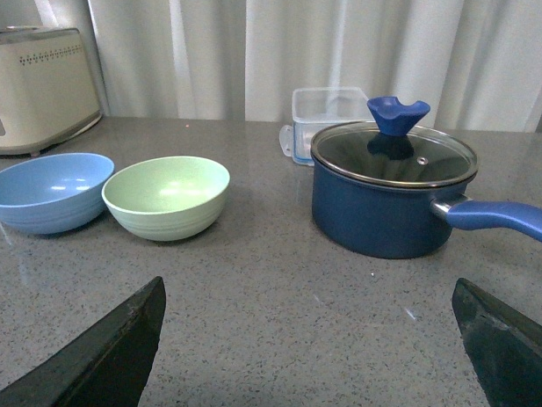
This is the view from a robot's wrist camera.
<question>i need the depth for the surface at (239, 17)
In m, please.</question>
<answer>0.663 meters</answer>
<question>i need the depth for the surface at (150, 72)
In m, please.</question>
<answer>0.740 meters</answer>
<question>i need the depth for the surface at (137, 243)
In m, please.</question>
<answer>0.377 meters</answer>
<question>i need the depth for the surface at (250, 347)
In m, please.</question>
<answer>0.261 meters</answer>
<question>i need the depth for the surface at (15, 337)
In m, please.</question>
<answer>0.272 meters</answer>
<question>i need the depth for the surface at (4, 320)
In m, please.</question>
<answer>0.287 meters</answer>
